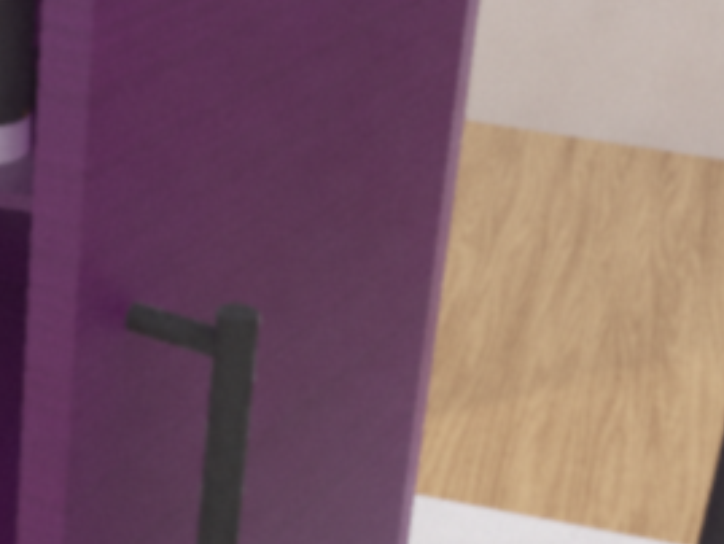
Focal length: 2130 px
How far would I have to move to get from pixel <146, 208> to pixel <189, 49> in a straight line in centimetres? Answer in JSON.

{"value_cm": 4}

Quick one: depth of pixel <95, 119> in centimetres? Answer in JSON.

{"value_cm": 51}

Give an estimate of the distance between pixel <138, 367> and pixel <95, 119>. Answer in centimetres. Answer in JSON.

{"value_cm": 8}

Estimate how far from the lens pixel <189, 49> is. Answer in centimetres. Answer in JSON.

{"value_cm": 54}

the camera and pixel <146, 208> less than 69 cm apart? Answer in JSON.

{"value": true}

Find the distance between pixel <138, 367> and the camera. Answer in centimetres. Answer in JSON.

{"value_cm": 56}

